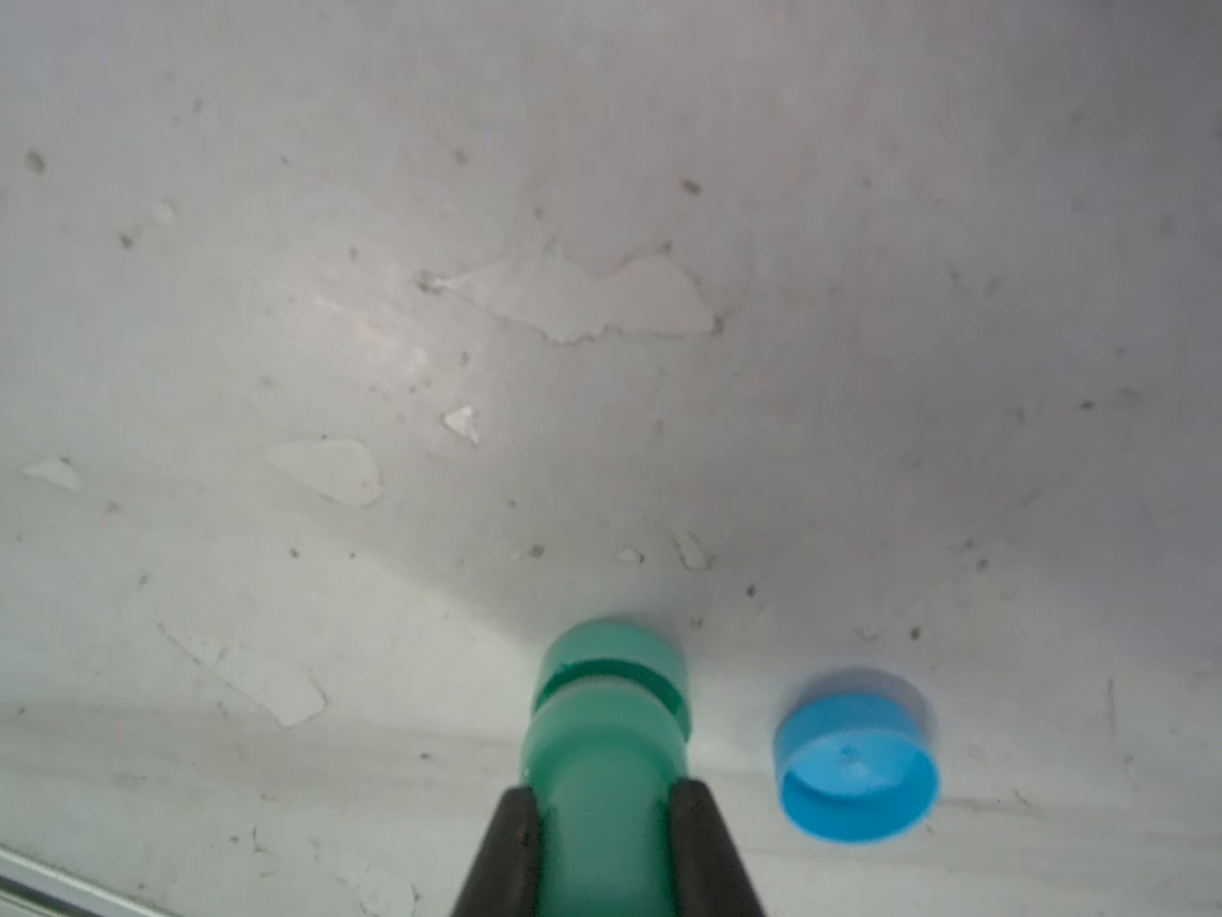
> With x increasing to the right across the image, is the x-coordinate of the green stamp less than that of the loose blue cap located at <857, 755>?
yes
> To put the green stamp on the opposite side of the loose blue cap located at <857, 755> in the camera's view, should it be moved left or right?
right
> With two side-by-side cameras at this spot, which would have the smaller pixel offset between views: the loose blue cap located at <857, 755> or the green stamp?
the loose blue cap
